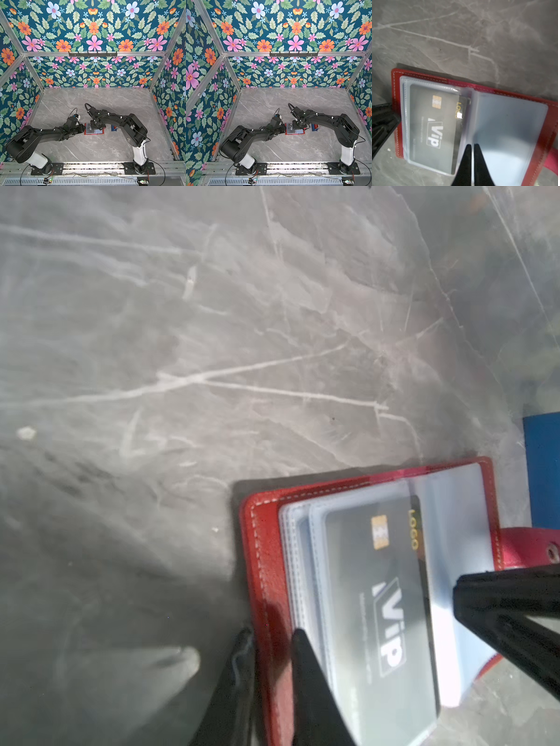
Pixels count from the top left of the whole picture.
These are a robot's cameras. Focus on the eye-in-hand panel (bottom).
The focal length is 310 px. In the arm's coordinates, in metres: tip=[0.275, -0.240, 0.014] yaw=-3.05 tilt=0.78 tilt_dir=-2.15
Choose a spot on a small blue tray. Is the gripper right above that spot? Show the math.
Small blue tray: at (546, 476)
Spot straight below the gripper: (281, 643)
Gap right in the picture ≈ 0.206 m
Gap up in the picture ≈ 0.055 m
Picture right, in the arm's axes = (cos(yaw), sin(yaw)) = (cos(-3.05), sin(-3.05)) = (-0.996, -0.091)
Picture up, in the arm's axes = (-sin(yaw), cos(yaw)) = (0.091, -0.996)
Move = gap right × picture right + gap up × picture up = 0.206 × (-0.996, -0.091) + 0.055 × (0.091, -0.996) = (-0.200, -0.074) m
Goal = tip + move = (0.275, -0.240) + (-0.200, -0.074) = (0.075, -0.314) m
Distance to move = √((-0.200)² + (-0.074)²) = 0.213 m
Lined up (within 0.02 m)? 0.213 ≥ 0.02, so no
